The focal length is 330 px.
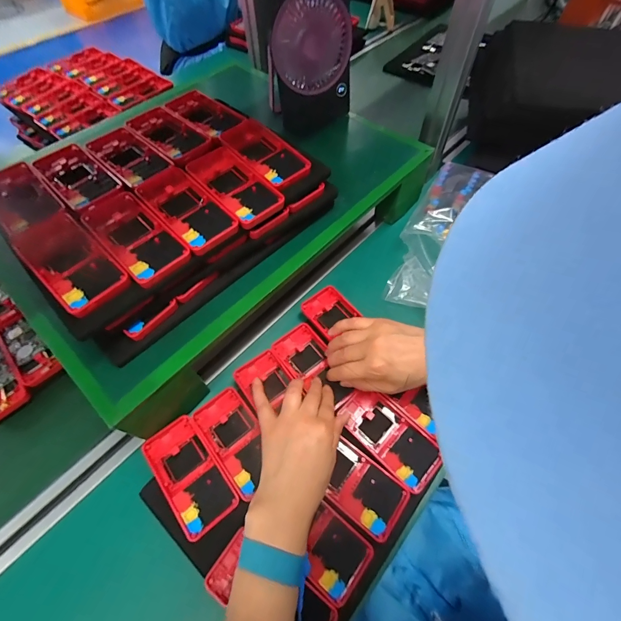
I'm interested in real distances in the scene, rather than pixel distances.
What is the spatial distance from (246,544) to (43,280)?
31.6cm

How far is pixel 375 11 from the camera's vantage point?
41.59 inches

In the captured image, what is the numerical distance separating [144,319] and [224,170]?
0.208 meters

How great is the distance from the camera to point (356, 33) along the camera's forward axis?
102.9 cm

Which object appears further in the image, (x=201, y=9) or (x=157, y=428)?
(x=201, y=9)

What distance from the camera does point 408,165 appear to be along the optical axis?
0.518 m

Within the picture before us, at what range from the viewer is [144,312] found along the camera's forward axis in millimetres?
369

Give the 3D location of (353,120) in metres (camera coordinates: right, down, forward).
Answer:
(0.077, -0.339, 0.596)

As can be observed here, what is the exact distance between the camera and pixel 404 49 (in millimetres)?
1021

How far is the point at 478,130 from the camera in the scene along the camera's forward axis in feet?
2.026

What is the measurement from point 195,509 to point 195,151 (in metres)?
0.433

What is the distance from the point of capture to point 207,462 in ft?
1.293

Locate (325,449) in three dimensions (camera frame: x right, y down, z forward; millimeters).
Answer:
(15, 141, 337)

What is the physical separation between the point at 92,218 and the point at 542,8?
5.079 feet

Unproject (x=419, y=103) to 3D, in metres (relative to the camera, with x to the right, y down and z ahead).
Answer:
(0.307, -0.584, 0.941)

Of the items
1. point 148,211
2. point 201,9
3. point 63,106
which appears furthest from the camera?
point 201,9

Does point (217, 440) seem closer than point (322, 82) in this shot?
Yes

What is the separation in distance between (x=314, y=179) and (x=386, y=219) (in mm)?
220

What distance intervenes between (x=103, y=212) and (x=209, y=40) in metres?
1.103

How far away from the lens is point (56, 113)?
0.676m

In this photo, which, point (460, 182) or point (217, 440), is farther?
point (460, 182)

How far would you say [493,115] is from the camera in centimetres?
57.3

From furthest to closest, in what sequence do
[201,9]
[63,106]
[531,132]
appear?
1. [201,9]
2. [63,106]
3. [531,132]
